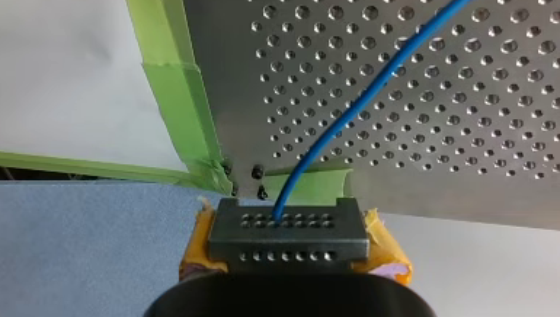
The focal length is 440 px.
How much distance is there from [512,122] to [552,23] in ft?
0.265

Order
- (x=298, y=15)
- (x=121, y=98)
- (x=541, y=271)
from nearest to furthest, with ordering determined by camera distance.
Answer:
(x=298, y=15)
(x=121, y=98)
(x=541, y=271)

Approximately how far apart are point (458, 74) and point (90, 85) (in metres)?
0.283

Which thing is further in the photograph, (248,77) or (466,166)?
(466,166)

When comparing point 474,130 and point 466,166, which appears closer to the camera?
point 474,130

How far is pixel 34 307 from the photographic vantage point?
1.938 ft

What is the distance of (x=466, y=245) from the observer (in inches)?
17.19

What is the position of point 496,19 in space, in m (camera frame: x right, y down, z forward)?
(0.125, -0.080, 0.255)

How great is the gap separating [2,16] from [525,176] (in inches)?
16.36

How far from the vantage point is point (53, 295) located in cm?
57.9

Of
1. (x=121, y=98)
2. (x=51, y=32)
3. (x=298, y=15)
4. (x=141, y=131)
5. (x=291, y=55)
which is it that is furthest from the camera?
(x=141, y=131)

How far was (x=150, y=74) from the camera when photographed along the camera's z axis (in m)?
0.341

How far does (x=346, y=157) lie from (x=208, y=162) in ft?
0.428

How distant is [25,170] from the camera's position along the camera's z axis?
0.494 meters

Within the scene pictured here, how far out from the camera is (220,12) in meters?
0.287

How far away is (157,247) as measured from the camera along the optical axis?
1.755 feet

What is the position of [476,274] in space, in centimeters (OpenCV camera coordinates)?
(21.1, 12.4, 47.1)

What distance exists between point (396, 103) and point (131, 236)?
0.357 metres

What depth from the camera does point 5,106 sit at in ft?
1.346

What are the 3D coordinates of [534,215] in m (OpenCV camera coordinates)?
(0.217, 0.049, 0.375)

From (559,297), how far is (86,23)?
1.729ft

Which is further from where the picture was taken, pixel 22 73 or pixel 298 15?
pixel 22 73

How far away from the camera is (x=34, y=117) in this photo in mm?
412
